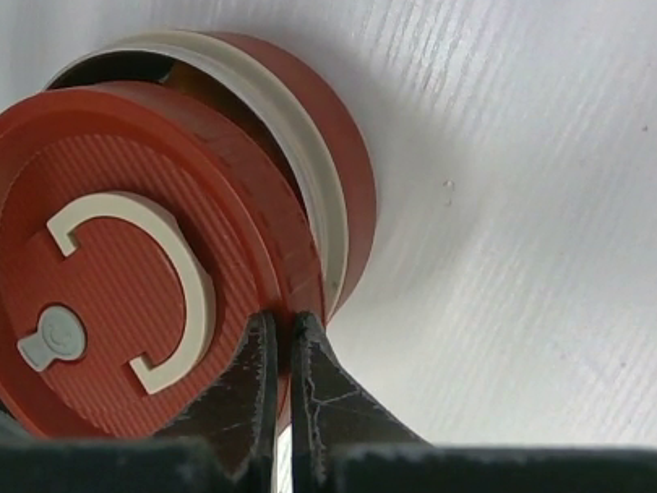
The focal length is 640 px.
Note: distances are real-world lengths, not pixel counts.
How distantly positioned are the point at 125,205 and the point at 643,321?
0.155m

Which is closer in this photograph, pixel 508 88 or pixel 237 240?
pixel 237 240

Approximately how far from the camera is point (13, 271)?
18.0cm

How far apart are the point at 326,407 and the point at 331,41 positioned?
148 millimetres

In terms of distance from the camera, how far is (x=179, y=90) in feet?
0.550

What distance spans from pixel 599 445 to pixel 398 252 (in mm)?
94

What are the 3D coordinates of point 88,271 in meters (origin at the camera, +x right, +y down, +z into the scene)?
(-0.064, 0.007, 0.165)

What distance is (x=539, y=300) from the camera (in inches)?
8.15

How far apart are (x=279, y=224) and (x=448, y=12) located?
0.303 feet

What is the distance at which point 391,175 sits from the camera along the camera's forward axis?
0.213 meters

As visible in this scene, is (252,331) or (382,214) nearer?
(252,331)

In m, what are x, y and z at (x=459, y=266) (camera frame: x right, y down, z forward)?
(0.043, 0.007, 0.213)

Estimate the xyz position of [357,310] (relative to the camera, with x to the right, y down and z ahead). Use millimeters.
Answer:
(10, 24, 233)

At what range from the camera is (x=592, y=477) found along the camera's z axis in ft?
0.110

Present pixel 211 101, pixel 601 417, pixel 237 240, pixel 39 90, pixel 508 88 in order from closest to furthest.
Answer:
pixel 237 240, pixel 211 101, pixel 508 88, pixel 601 417, pixel 39 90

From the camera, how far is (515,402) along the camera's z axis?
0.726 ft

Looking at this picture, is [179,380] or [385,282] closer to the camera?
[179,380]

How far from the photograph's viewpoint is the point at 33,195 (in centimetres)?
17.3

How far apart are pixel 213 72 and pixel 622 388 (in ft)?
0.522

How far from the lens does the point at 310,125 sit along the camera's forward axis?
178mm

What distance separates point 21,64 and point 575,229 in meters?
0.223

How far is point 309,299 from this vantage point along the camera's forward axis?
0.488ft

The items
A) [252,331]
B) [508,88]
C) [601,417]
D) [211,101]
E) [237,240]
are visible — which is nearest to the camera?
[252,331]
